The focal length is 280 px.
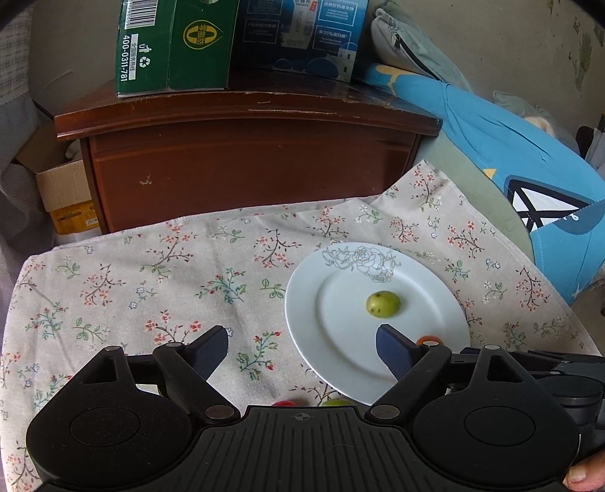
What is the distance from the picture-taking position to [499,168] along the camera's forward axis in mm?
279

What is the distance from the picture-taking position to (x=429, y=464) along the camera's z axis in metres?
0.042

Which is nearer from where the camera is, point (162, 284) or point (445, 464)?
point (445, 464)

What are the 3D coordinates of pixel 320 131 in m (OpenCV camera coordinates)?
(0.021, -0.155, 0.311)

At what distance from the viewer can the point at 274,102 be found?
9.94 inches

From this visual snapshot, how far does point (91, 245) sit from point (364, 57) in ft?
1.983

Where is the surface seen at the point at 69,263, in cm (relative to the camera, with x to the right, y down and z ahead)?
(-27.2, 0.3, 24.6)

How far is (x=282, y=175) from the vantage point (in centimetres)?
34.2

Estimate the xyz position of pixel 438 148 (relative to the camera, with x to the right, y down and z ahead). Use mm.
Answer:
(205, -172, 369)

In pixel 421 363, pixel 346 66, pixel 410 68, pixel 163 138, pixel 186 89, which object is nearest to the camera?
pixel 421 363

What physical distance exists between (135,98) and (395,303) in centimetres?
32.7

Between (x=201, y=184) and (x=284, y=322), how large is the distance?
183 mm

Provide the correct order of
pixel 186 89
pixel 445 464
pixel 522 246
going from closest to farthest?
pixel 445 464 < pixel 186 89 < pixel 522 246

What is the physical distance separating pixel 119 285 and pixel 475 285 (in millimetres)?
435

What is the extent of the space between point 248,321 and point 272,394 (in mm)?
74

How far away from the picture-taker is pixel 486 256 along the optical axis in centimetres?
31.5

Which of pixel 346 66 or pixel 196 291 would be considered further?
pixel 346 66

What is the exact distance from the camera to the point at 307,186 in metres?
0.370

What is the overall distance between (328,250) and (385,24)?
39.7cm

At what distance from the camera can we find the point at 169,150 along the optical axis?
258 mm

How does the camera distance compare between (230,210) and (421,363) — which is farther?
(230,210)

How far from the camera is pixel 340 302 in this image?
283 millimetres

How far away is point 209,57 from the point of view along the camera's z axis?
198 millimetres
